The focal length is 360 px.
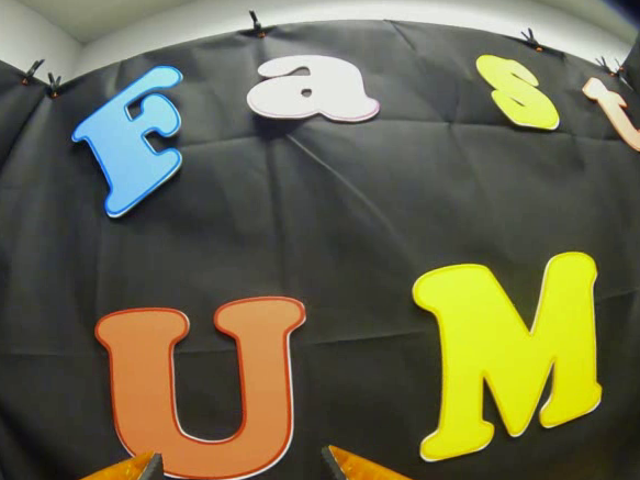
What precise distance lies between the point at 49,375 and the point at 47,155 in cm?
48.6

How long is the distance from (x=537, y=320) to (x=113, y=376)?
0.622m

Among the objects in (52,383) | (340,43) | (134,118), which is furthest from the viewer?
(340,43)

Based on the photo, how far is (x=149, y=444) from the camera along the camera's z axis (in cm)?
35.2

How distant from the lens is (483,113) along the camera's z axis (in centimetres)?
62.6

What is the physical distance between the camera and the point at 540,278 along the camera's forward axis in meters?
0.470

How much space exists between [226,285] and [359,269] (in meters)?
0.182

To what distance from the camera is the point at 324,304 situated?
0.449 metres

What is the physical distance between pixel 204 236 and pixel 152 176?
0.167 m

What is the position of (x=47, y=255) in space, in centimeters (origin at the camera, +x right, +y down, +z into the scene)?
(-43.3, 0.7, 44.3)

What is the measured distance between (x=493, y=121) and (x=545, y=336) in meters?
0.463

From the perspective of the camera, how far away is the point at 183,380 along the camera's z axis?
39.6 cm

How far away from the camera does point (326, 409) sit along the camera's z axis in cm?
39.1

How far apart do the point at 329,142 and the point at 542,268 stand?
0.411 m

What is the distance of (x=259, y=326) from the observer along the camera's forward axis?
43.0 centimetres

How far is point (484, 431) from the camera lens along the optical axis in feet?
1.251

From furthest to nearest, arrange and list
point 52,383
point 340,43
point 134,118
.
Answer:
point 340,43 > point 134,118 > point 52,383

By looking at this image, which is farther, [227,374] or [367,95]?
[367,95]

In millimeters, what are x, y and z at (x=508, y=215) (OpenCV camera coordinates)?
(310, -58, 517)

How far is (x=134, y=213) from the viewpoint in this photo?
508 millimetres

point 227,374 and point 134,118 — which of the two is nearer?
point 227,374

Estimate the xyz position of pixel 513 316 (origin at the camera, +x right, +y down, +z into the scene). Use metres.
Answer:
(0.283, 0.107, 0.440)

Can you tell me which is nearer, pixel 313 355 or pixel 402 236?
pixel 313 355
